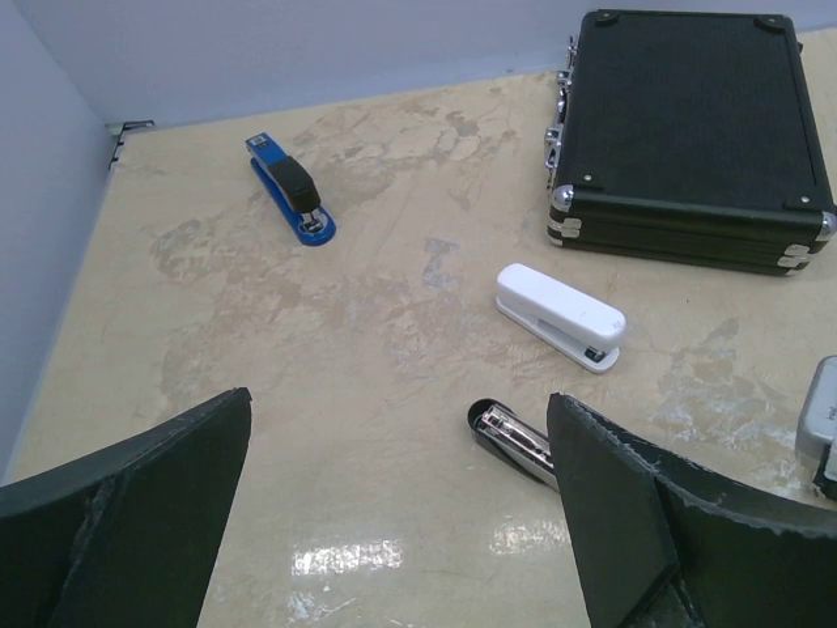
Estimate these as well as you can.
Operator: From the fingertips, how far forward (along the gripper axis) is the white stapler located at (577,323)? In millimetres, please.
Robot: 154 millimetres
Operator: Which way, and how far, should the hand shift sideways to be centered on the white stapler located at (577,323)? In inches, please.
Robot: Right by 5 inches
